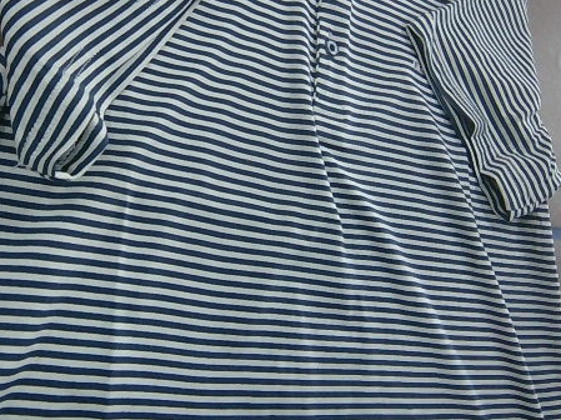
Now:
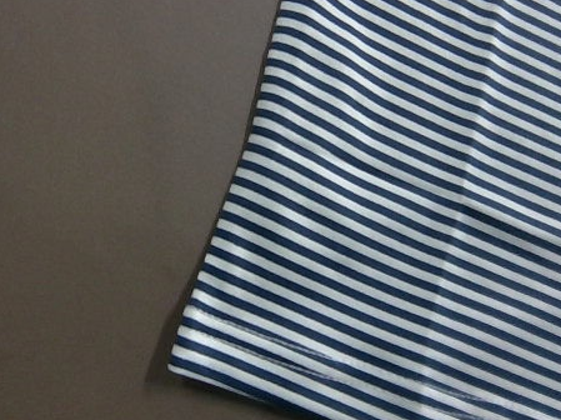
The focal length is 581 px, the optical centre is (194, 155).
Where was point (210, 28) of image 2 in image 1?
out of view
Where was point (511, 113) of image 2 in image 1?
out of view
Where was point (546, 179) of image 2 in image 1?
out of view
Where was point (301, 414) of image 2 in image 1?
out of view
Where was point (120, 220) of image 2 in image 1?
out of view
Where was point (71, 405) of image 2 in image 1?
out of view
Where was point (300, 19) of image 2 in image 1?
out of view
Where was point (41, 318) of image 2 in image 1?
out of view
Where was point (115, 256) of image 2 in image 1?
out of view
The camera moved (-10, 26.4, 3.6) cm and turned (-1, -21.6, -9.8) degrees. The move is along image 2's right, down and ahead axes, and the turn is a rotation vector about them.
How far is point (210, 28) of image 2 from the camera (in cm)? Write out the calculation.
Match in image 1: out of view, so can't triangulate
Estimated depth ≈ 20.7 cm
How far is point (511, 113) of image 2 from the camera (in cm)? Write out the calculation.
Match in image 1: out of view, so can't triangulate
Estimated depth ≈ 22.0 cm
